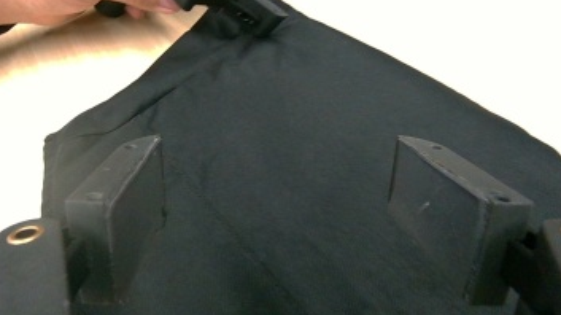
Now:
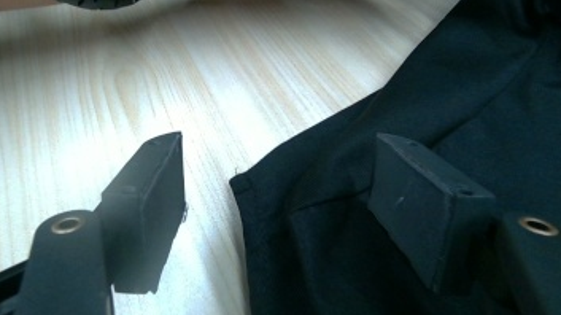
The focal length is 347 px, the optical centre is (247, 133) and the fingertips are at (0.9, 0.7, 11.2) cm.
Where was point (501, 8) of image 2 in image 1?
[214, 25]
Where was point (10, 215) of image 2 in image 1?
out of view
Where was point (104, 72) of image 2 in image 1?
out of view
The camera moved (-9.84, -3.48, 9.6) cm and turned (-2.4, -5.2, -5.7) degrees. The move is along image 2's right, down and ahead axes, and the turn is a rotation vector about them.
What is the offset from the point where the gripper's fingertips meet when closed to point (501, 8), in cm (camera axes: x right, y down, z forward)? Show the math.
Same point in image 1: (214, 25)
Lens distortion: small
Without the rotation = (214, 25) rotated by (2.4, 5.2, 5.7) degrees = (257, 8)
Disparity in x = 257 - 501 = -244 px
Pixels from centre = 257 - 247 = 10 px
Depth = (focal length × move right - pixels from centre × move ahead) / disparity = (347 × (-9.84) - 10 × 9.6) / (-244) = (-3414.48 - 96) / (-244) = -3510.48 / (-244) = 14.4 cm
Right of the camera ≈ 10.7 cm
Down from the camera ≈ -5.2 cm
From the fingertips = (right, down, depth) - fingertips = (10.7, -5.2, 14.4) - (0.9, 0.7, 11.2) = (9.8, -5.9, 3.2) cm
Between the fingers? no
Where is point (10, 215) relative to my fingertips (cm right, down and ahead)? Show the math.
Same point in image 1: out of view, so can't triangulate
Depth ≈ 13.5 cm
Right of the camera = (x - centre x) × depth / focal length = (10 - 247) × 13.5 / 347 = -9.2 cm
Down from the camera = (y - centre y) × depth / focal length = (215 - 133) × 13.5 / 347 = 3.2 cm
From the fingertips = (right, down, depth) - fingertips = (-9.2, 3.2, 13.5) - (0.9, 0.7, 11.2) = (-10.1, 2.5, 2.3) cm
Between the fingers? no
